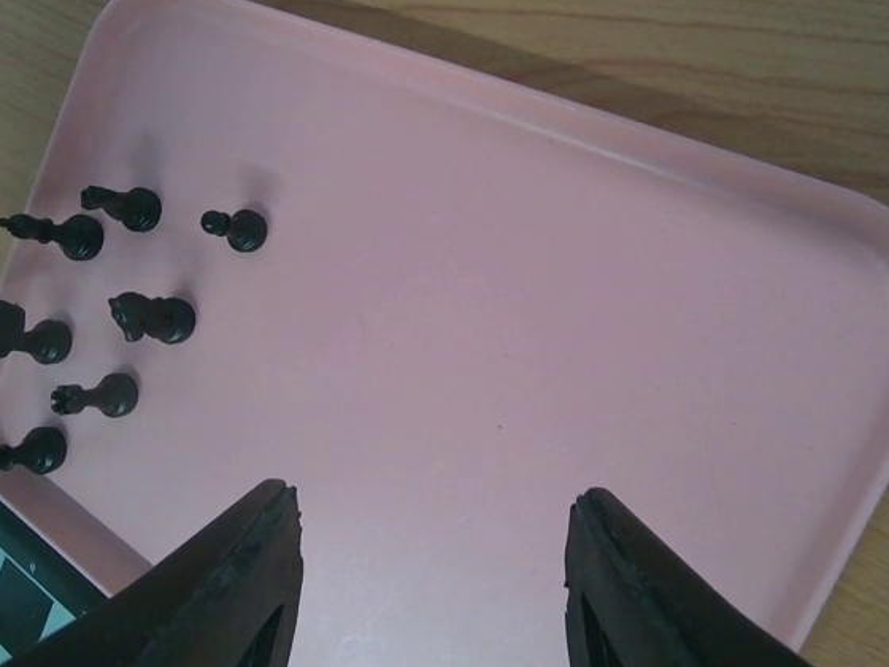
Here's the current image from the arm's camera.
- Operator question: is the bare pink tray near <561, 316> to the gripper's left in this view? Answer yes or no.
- No
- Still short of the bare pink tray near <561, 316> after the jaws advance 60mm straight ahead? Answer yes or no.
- Yes
